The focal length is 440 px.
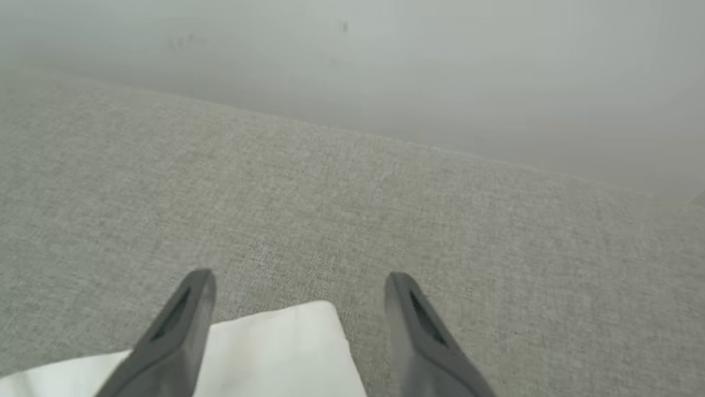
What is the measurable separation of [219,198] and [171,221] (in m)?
0.025

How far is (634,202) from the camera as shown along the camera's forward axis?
229mm

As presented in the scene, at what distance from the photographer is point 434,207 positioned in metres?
0.212

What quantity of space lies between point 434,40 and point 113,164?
13.42 inches

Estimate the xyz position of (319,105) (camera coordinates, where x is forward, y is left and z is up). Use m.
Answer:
(0.546, 0.042, 0.115)

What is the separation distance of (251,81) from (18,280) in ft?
1.361

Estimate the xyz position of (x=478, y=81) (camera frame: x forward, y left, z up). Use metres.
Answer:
(0.482, -0.131, 0.122)

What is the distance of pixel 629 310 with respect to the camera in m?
0.192

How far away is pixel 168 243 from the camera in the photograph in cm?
18.6

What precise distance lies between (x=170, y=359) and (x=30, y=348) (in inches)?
4.93

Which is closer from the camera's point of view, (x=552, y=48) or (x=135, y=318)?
(x=135, y=318)

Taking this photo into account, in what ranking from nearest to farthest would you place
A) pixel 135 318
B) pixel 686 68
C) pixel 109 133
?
pixel 135 318, pixel 109 133, pixel 686 68

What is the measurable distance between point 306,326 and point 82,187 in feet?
0.431

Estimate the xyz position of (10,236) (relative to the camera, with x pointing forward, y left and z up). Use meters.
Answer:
(0.180, 0.156, -0.017)

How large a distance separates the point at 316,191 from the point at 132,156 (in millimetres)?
98

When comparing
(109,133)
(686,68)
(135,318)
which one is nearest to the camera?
(135,318)

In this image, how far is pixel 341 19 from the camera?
0.449m

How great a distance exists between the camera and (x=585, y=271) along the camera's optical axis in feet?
0.661

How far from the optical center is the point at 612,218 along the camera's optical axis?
8.71 inches

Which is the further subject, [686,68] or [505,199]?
[686,68]

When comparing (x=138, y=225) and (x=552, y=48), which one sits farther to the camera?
(x=552, y=48)

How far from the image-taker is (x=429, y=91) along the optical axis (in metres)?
0.507

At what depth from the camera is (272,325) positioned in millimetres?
169
